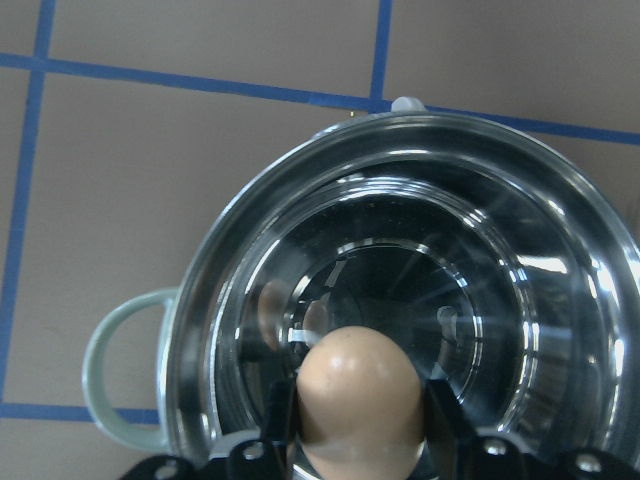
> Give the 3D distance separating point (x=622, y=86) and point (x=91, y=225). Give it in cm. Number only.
43
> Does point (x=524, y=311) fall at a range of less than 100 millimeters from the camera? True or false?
false
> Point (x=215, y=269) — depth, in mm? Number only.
207
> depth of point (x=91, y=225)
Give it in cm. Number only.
32
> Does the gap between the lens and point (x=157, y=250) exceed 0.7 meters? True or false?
false
